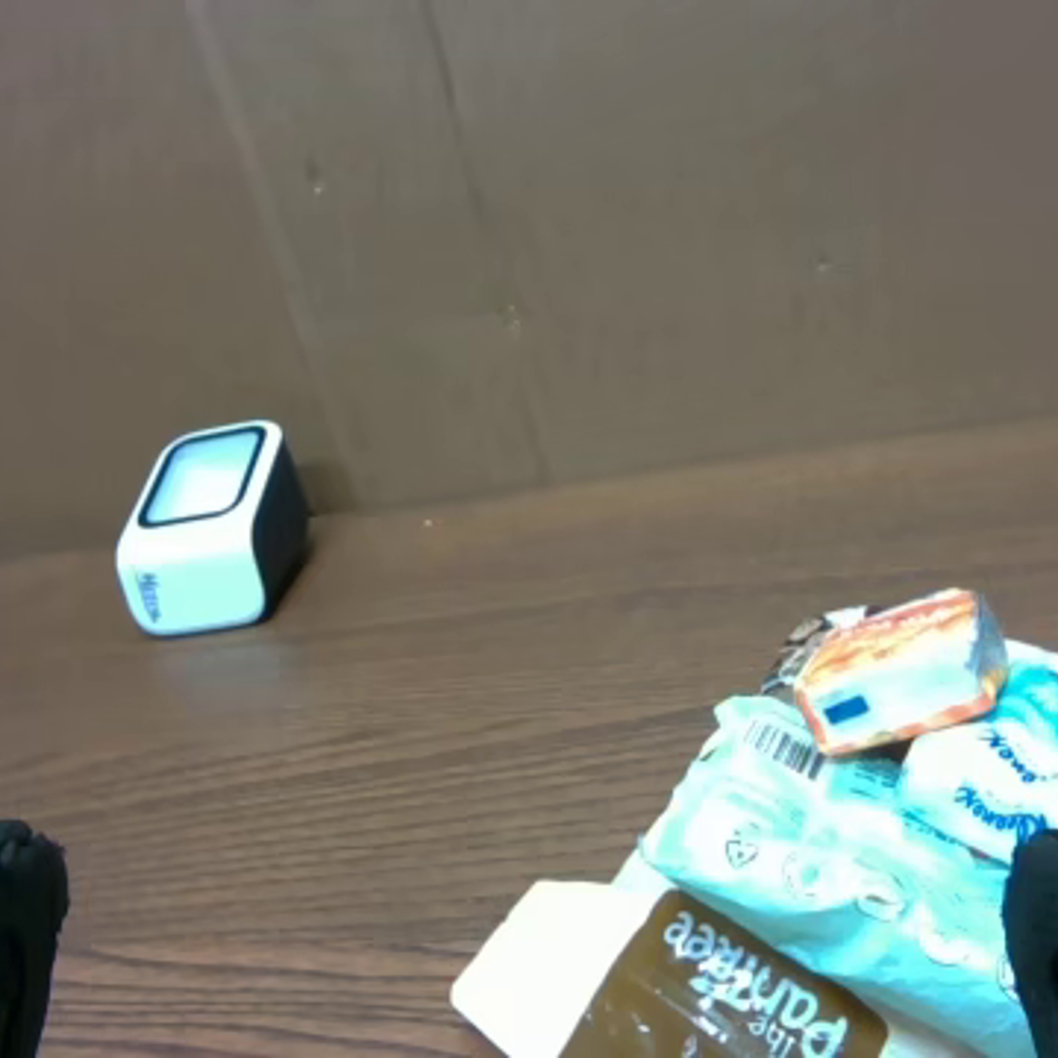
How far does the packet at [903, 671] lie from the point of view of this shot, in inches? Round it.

about 10 in

